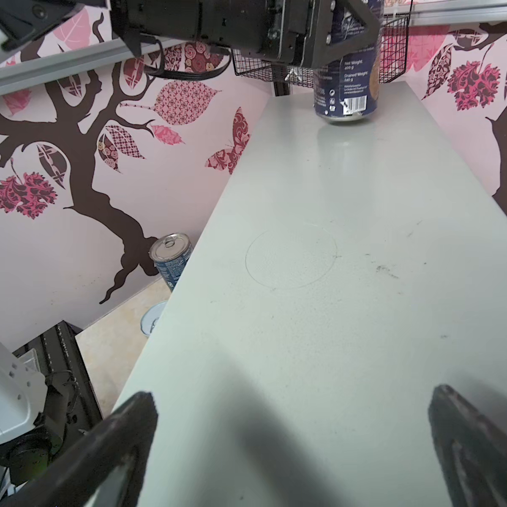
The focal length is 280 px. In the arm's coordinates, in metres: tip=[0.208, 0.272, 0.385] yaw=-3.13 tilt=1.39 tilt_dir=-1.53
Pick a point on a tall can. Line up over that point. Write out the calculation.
Tall can: pixel (346, 81)
Where the gripper would land: (297, 434)
Offset right in the picture ≈ 0.065 m
Offset up in the picture ≈ 0.275 m
Picture right, in the arm's axes = (cos(yaw), sin(yaw)) = (cos(-3.13), sin(-3.13)) = (-1.000, -0.012)
Picture up, in the arm's axes = (-sin(yaw), cos(yaw)) = (0.012, -1.000)
Move = offset right * picture right + offset up * picture up = 0.065 * (-1.000, -0.012) + 0.275 * (0.012, -1.000) = (-0.062, -0.276) m
New position = tip + move = (0.208, 0.272) + (-0.062, -0.276) = (0.146, -0.004) m
Length of the move = sqrt((-0.062)^2 + (-0.276)^2) = 0.283 m
Already lined up (within 0.02 m)? 0.283 >= 0.02, so no
